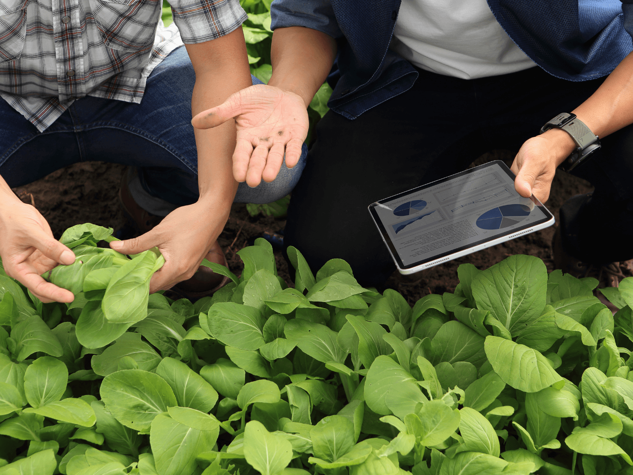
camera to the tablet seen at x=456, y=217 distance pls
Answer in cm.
83.3 cm
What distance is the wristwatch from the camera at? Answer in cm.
83.1 cm
